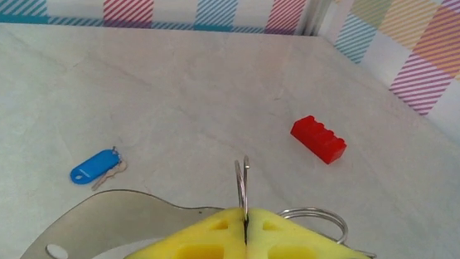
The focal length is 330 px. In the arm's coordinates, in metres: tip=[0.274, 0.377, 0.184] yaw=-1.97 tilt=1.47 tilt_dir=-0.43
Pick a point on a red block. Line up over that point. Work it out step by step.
Red block: pixel (319, 139)
Where the gripper would land: below the image
Offset right in the image ≈ 0.133 m
Offset up in the image ≈ 0.254 m
Image right, in the arm's axes = (cos(yaw), sin(yaw)) = (cos(-1.97), sin(-1.97)) = (-0.389, -0.921)
Image up, in the arm's axes = (-sin(yaw), cos(yaw)) = (0.921, -0.389)
Move = offset right × image right + offset up × image up = 0.133 × (-0.389, -0.921) + 0.254 × (0.921, -0.389) = (0.182, -0.221) m
New position = tip + move = (0.274, 0.377) + (0.182, -0.221) = (0.456, 0.156) m
Distance to move = √(0.182² + (-0.221)²) = 0.286 m
Lined up before the move (within 0.02 m)? 0.286 ≥ 0.02, so no
